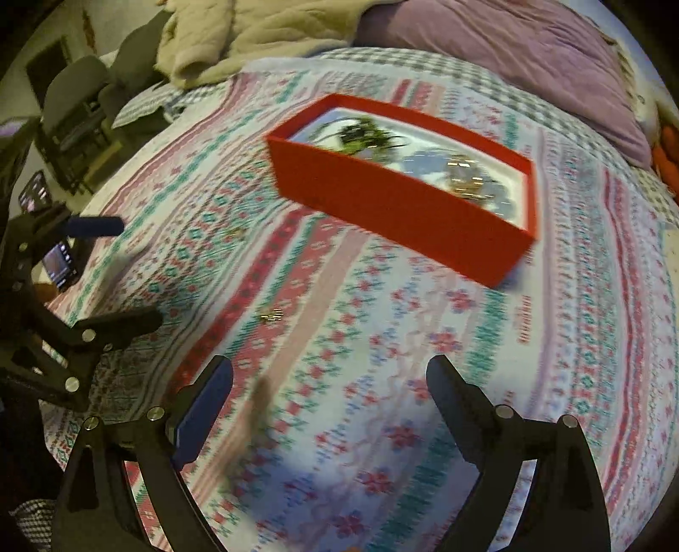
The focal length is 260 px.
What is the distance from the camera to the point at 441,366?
0.094 metres

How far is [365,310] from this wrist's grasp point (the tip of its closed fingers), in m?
0.033

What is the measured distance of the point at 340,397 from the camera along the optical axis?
12.3cm

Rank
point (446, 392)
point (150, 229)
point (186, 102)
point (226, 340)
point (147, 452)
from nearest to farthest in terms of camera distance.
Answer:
point (147, 452)
point (446, 392)
point (226, 340)
point (150, 229)
point (186, 102)

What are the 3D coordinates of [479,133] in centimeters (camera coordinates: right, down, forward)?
(16.2, -17.1, 21.9)

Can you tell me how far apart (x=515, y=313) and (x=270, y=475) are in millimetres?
169

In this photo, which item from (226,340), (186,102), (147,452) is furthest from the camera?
(186,102)

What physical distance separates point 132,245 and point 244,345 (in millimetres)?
158

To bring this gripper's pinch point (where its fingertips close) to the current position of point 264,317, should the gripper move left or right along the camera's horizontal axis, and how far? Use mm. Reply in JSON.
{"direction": "left", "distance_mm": 40}

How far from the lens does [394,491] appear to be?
0.097 m

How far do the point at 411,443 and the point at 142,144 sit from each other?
1184mm

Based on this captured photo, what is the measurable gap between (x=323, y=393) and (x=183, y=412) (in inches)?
2.84

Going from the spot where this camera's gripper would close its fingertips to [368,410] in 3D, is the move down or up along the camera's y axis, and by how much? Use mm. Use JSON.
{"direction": "down", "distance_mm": 25}

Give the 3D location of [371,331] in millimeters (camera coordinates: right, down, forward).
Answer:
(21, 24, 139)

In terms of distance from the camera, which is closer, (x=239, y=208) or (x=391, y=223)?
(x=391, y=223)

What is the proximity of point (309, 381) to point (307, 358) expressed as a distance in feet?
0.042

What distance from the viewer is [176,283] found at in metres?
0.161

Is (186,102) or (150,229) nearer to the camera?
(150,229)

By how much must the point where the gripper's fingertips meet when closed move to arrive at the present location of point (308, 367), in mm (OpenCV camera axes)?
(-14, 5, 1)

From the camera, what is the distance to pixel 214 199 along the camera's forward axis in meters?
0.196

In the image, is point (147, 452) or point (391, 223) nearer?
point (147, 452)

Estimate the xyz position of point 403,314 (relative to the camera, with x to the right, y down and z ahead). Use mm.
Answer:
(39, 15, 142)

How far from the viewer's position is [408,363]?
0.425 ft

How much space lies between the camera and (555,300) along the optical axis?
5.30 inches

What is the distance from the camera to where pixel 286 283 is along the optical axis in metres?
0.156

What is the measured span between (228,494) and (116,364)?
0.377 ft

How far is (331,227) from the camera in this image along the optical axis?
173 millimetres
